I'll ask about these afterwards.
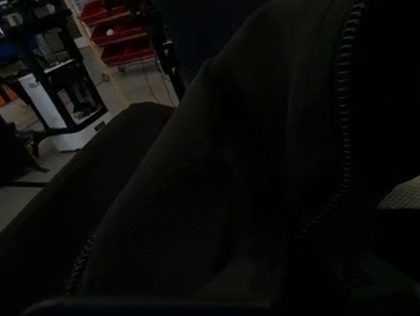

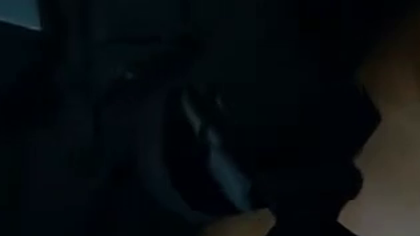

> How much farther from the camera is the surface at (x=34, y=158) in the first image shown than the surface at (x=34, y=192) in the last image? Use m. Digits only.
3.29
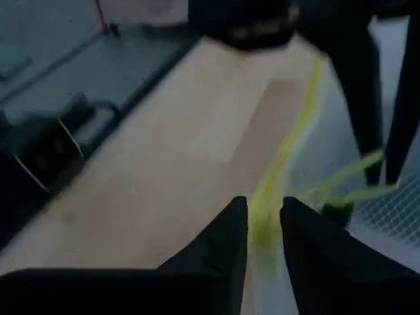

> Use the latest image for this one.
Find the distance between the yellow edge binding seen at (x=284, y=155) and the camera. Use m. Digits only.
0.24
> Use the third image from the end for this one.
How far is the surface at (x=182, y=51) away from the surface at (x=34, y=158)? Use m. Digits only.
2.60
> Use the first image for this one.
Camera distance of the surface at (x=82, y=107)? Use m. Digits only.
3.48
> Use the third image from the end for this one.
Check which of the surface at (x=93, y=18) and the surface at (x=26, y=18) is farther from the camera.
surface at (x=93, y=18)
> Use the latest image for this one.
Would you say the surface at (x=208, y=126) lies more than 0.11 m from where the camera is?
yes
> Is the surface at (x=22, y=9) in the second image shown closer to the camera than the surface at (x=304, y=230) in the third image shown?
no
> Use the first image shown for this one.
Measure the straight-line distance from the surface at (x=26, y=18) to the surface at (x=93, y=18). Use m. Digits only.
2.16
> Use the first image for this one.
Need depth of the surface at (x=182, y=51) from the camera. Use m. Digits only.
1.53
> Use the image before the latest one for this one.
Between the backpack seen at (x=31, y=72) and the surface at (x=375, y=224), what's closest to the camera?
surface at (x=375, y=224)
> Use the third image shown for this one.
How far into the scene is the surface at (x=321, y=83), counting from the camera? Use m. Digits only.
0.30
